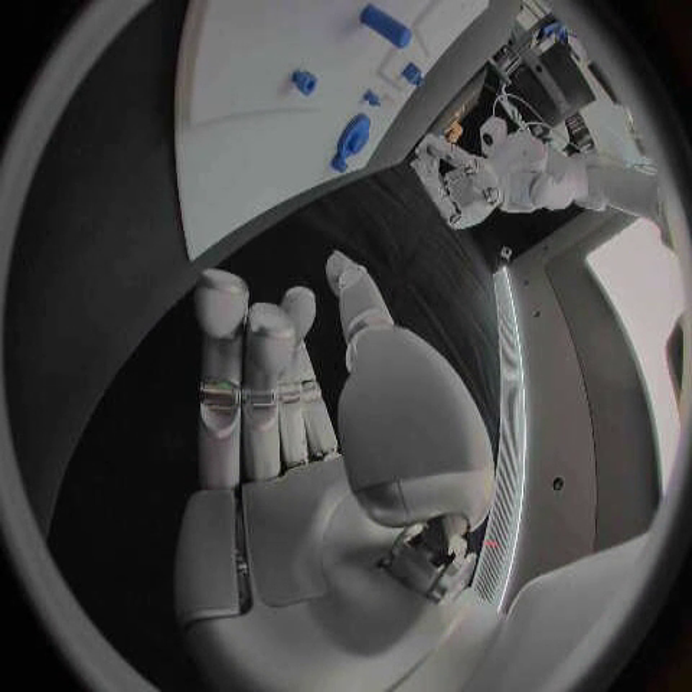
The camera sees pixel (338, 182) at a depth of 361 mm.
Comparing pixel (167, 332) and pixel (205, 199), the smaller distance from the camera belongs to pixel (205, 199).
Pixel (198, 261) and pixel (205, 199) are 81 mm apart.
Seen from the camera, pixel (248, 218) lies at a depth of 194 mm.
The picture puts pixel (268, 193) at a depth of 192 mm.
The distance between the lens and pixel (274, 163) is 159 mm.
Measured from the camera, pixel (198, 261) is 176 mm away.
